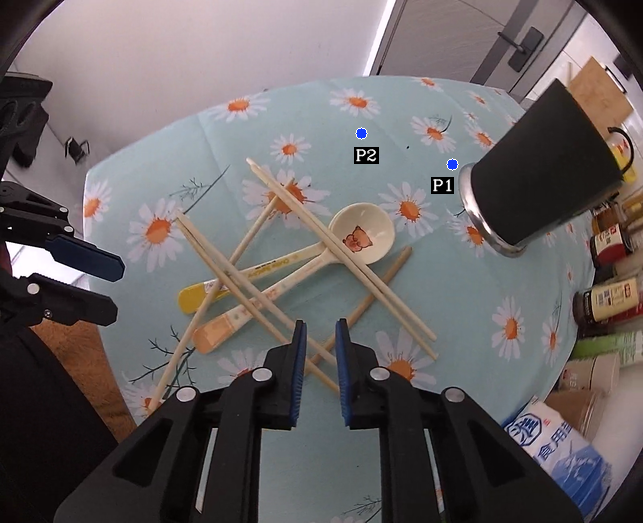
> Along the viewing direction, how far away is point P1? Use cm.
23.0 cm
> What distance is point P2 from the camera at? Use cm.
22.0 cm
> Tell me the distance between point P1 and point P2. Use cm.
10.9 cm
